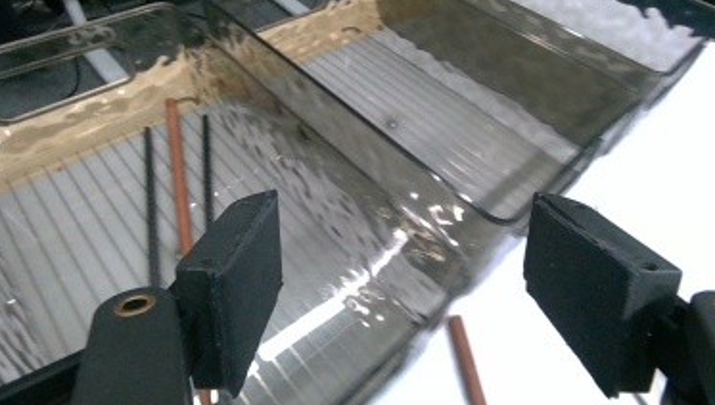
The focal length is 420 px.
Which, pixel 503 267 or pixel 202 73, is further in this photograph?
pixel 202 73

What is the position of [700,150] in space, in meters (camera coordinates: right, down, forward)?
(0.284, -0.043, 0.333)

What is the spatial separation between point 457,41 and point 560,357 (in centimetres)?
24.3

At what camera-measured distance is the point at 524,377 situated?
21.5cm

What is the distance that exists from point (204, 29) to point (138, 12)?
42mm

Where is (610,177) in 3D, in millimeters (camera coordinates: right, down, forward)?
(192, -19, 308)

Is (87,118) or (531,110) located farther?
(531,110)

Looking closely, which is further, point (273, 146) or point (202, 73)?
point (202, 73)

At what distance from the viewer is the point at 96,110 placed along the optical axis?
0.931 ft

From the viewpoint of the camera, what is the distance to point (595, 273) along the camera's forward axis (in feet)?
0.241

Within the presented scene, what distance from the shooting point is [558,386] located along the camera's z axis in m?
0.213

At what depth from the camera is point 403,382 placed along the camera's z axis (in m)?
0.210

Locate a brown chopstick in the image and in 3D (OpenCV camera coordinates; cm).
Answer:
(181,189), at (-11.1, -0.9, 26.5)

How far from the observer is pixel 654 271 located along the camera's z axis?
0.210ft

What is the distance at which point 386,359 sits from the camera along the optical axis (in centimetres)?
21.4

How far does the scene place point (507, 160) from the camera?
30.8 cm

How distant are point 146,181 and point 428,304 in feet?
0.632

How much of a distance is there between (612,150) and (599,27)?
0.515 feet
